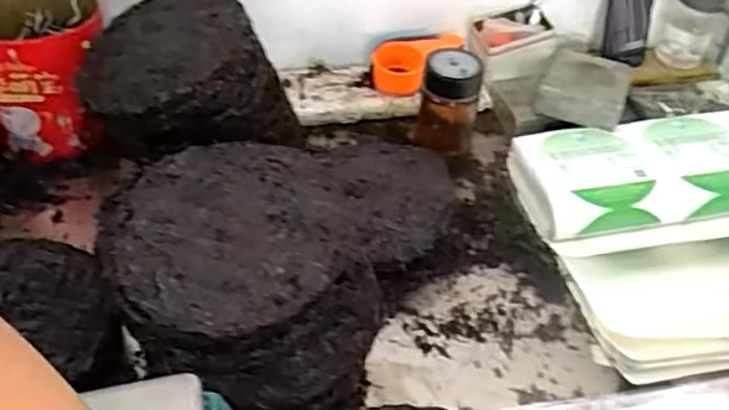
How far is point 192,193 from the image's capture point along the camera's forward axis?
2.115 ft

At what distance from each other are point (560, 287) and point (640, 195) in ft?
0.565

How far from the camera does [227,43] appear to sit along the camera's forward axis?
28.66 inches

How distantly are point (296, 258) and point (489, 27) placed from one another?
1.837 feet

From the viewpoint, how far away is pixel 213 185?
643mm

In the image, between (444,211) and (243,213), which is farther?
(444,211)

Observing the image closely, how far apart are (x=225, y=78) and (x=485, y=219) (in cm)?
37.6

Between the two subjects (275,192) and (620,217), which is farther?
(620,217)

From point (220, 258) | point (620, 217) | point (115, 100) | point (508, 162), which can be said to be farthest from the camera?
point (508, 162)

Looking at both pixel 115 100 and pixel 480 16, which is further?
pixel 480 16

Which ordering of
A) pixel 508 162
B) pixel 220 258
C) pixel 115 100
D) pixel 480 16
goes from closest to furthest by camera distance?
pixel 220 258, pixel 115 100, pixel 508 162, pixel 480 16

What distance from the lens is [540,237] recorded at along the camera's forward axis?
2.888 ft

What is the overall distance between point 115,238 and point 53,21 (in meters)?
0.435

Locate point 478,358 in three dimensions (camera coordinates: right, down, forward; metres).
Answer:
(0.125, 0.167, 0.752)

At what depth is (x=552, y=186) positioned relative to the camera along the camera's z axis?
0.893 metres

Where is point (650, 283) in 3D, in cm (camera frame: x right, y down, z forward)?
(35.7, 9.8, 84.4)

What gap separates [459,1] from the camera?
104.8cm

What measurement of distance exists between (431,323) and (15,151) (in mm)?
586

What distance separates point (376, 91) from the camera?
103.1 centimetres

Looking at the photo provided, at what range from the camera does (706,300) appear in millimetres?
835

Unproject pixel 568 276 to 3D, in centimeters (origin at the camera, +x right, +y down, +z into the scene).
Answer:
(25.2, 8.9, 84.1)

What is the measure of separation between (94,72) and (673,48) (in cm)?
96.0

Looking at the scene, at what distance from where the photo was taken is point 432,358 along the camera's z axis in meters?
0.752
